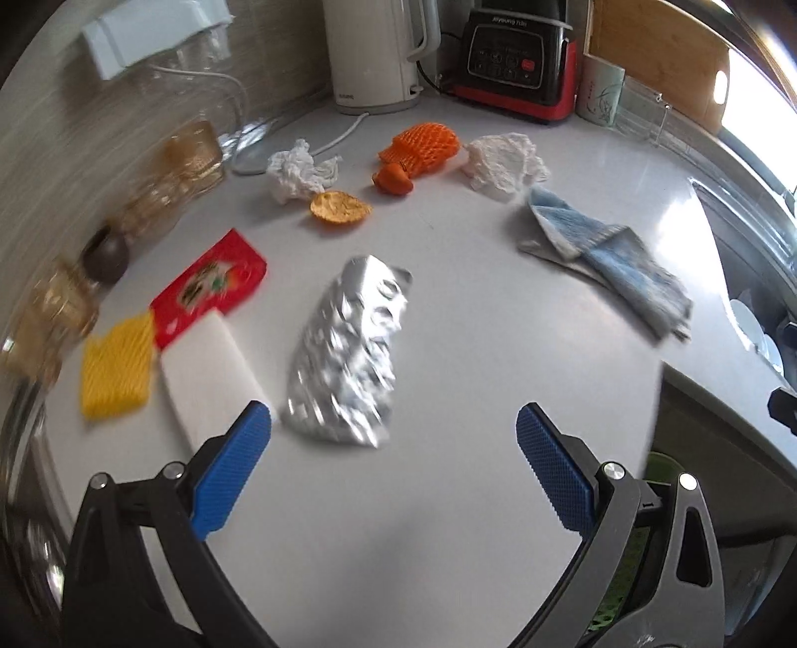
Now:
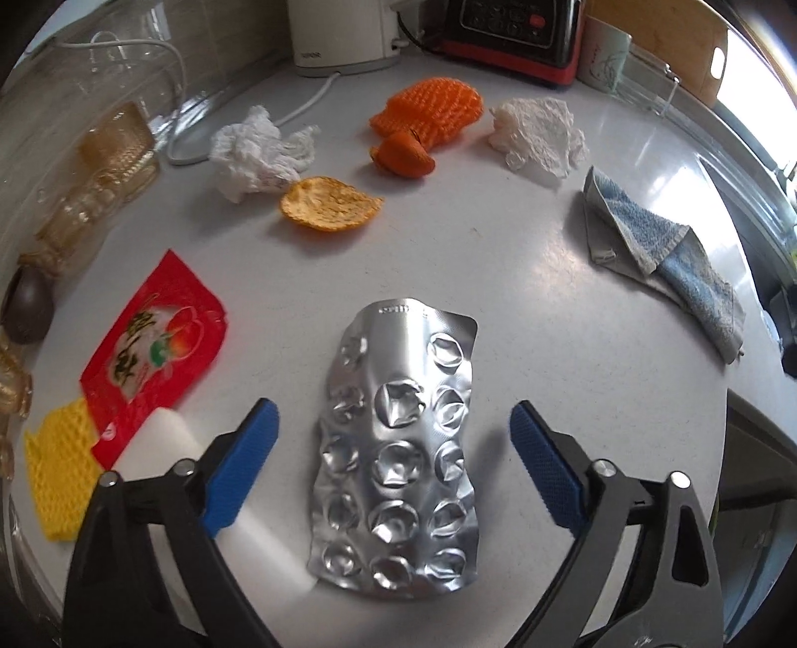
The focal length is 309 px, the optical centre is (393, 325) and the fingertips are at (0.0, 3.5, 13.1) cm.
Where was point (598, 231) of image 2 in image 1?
[531, 229]
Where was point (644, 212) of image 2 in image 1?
[577, 215]
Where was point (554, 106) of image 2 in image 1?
[517, 139]
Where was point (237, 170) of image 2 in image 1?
[284, 182]
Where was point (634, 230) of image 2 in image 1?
[559, 226]
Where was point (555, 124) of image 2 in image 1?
[514, 154]
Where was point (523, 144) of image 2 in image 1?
[484, 170]
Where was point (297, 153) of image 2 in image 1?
[326, 174]
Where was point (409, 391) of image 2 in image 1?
[357, 301]
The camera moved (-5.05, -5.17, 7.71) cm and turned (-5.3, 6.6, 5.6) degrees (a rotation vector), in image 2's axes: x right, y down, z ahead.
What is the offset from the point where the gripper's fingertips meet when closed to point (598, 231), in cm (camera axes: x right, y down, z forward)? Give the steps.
In image 1: (531, 229)
Lens distortion: too large to triangulate
Estimated depth: about 15.6 cm
Right of the camera: about 12.9 cm
Down from the camera: about -5.9 cm
Offset = (right, down, depth) - fingertips = (12.9, -5.9, 15.6) - (0.0, 3.5, 13.1) = (12.9, -9.4, 2.5) cm
Between the fingers? no
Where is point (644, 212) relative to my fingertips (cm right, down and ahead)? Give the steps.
In image 1: (577, 215)
Lens distortion: too large to triangulate
Estimated depth: about 14.7 cm
Right of the camera: about 17.3 cm
Down from the camera: about -7.8 cm
Offset = (right, down, depth) - fingertips = (17.3, -7.8, 14.7) - (0.0, 3.5, 13.1) = (17.3, -11.3, 1.6) cm
Between the fingers? no
